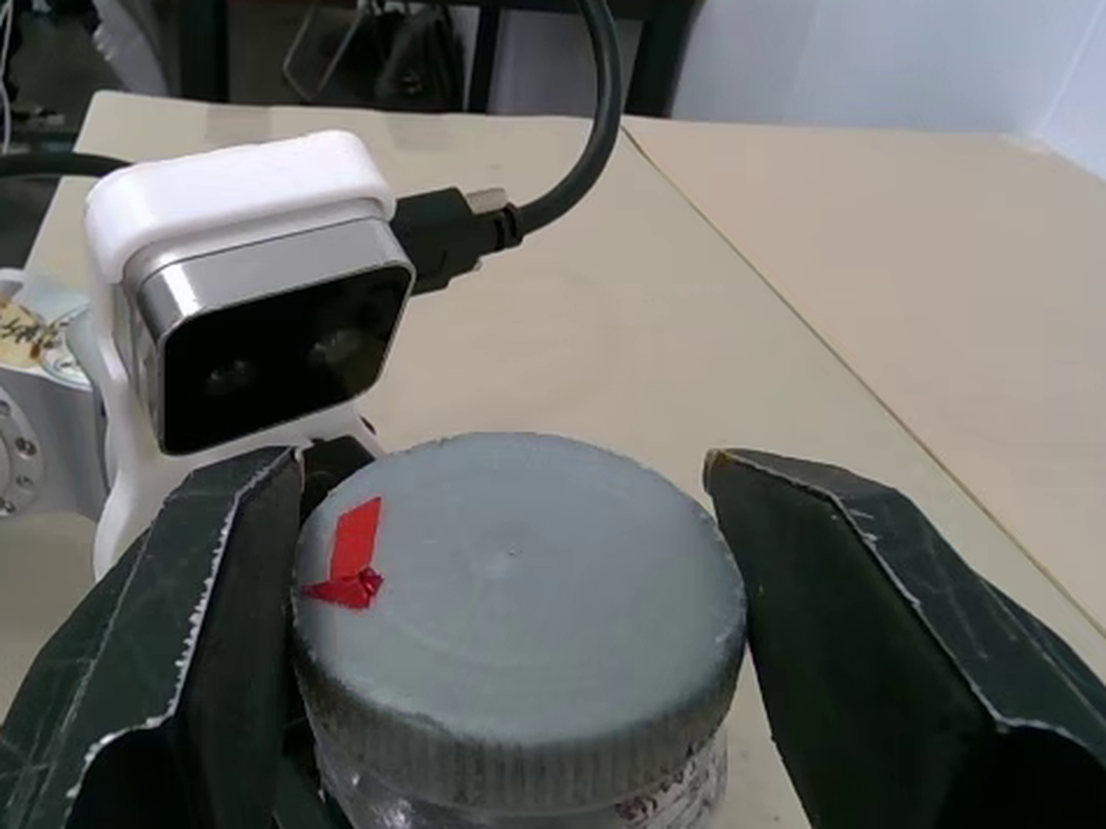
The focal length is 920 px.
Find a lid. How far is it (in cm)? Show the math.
Location: (516, 595)
Endpoints: (296, 622), (742, 622)
Size in the image = 742 − 296 = 446 px
True size ≈ 4.2 cm
Depth = focal length × true size / size in the image = 920 × 4.2 / 446 = 8.7 cm
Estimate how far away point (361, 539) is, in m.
0.094
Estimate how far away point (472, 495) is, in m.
0.099
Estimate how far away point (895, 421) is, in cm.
41.0
